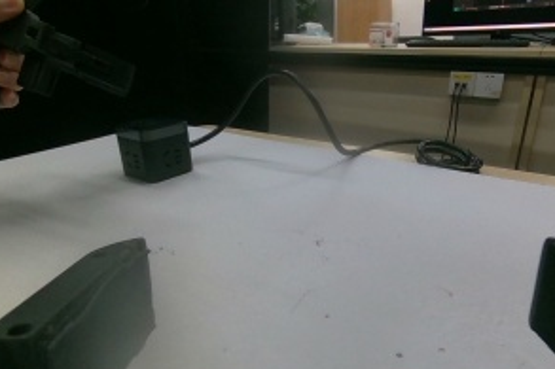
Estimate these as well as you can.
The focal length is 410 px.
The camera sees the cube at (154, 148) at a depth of 17 in.
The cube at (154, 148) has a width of 3 in.
